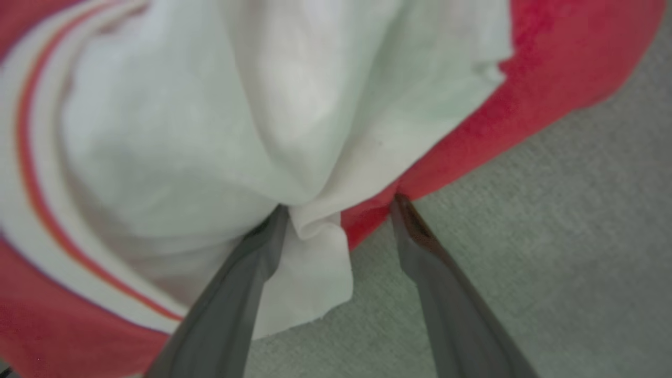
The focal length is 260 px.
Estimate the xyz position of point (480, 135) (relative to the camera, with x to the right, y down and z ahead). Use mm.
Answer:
(48, -17, 83)

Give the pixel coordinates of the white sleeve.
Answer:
(209, 131)

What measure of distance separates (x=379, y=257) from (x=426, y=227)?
23 mm

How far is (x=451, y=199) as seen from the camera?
90mm

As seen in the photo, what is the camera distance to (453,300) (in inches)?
2.45

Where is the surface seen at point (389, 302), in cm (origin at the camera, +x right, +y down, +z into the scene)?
(2.3, 4.7, 10.3)

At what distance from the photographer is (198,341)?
0.056m

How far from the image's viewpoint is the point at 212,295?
0.065 metres

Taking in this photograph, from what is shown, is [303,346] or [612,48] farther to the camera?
[303,346]

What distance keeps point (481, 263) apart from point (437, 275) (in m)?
0.040

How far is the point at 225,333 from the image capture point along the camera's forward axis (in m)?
0.060

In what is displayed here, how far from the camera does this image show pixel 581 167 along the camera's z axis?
0.087 meters

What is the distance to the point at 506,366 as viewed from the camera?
0.162ft

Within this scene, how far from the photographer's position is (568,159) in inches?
3.39

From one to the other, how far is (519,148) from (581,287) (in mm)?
68

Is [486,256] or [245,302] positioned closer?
[245,302]

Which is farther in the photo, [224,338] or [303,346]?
[303,346]

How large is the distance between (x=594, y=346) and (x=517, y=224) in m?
0.080
